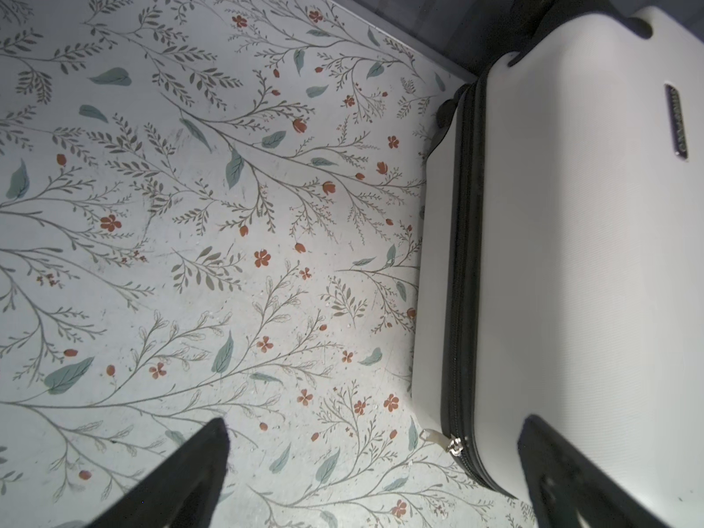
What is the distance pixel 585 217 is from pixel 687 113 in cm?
13.9

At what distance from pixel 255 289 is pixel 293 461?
0.512ft

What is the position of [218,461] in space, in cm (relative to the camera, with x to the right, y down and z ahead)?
(-3.9, 5.5, 9.2)

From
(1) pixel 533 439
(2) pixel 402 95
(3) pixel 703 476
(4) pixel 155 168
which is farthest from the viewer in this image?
(2) pixel 402 95

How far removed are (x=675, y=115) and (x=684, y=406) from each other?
0.181 meters

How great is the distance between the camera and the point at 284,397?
0.290m

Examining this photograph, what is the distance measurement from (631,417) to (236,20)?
1.548ft

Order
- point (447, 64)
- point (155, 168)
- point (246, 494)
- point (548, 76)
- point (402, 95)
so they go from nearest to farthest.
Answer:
point (548, 76), point (246, 494), point (155, 168), point (402, 95), point (447, 64)

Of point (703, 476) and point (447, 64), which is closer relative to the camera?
point (703, 476)

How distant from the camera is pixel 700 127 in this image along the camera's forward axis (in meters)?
0.199

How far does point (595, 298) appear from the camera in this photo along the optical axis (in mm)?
149

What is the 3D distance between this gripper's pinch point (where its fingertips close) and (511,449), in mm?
133

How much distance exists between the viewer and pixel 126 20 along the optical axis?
31.2 cm

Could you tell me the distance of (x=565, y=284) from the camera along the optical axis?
0.525ft

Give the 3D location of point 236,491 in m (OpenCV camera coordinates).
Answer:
(-0.099, 0.185, 0.266)

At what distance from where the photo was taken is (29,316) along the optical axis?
0.252 metres

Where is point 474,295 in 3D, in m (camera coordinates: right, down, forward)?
(0.098, 0.023, 0.226)

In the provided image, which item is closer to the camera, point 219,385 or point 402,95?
point 219,385

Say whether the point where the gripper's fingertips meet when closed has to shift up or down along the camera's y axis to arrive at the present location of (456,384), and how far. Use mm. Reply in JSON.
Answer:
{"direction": "down", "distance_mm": 35}

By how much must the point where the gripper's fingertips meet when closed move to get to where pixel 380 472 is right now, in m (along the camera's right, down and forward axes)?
(0.024, 0.149, 0.208)

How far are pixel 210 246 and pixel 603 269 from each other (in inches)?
12.16

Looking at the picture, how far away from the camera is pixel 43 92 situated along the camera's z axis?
282 millimetres

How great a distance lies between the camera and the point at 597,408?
13.9 cm

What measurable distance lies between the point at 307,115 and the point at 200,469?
34.2cm

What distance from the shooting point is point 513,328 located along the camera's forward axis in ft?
0.613

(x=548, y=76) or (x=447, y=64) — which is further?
(x=447, y=64)

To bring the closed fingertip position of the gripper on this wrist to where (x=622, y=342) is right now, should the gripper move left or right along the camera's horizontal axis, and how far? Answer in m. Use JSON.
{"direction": "right", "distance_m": 0.131}
